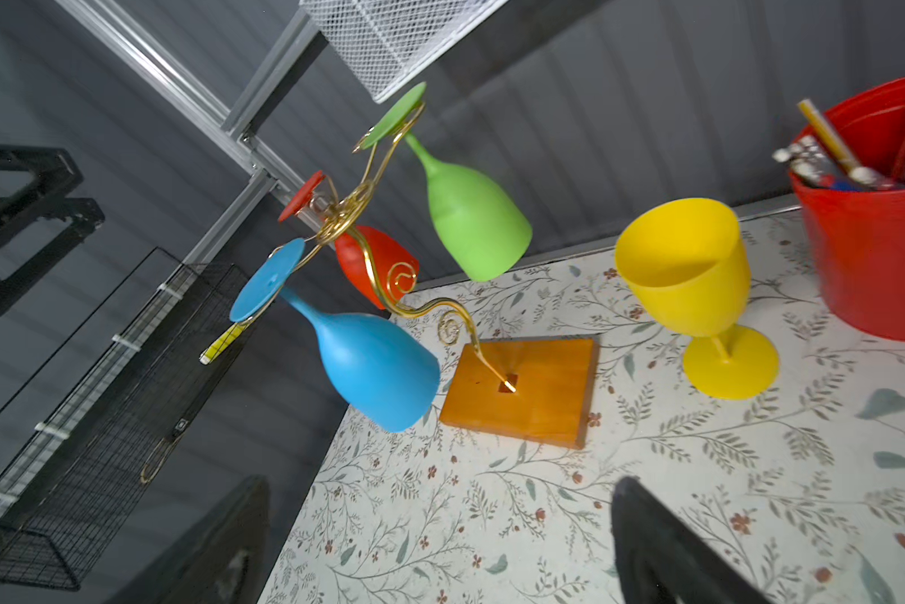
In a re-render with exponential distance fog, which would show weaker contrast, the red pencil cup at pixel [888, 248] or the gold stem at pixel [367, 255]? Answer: the gold stem
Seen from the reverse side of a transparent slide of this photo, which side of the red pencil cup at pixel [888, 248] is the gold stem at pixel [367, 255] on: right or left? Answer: right
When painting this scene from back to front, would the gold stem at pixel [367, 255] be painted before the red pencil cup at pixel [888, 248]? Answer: yes
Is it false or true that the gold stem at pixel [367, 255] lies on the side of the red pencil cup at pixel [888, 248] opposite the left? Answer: false
